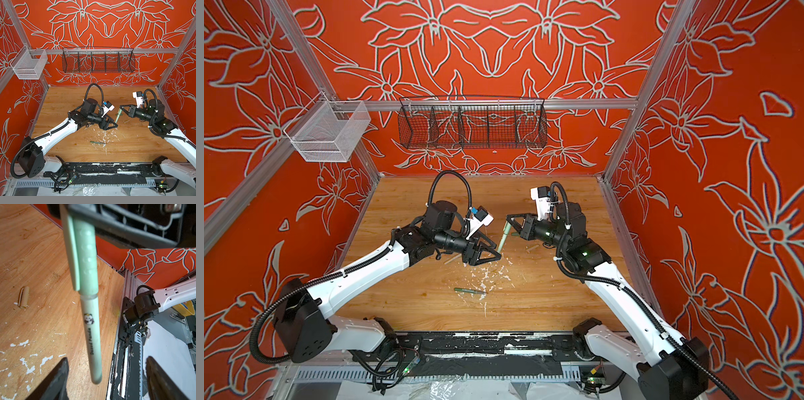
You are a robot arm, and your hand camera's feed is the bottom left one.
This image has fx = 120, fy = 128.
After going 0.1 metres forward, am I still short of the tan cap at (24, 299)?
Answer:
Yes.
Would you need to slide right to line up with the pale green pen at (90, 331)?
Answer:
No.
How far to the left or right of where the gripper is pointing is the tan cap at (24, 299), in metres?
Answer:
That's 0.21 metres to the left.
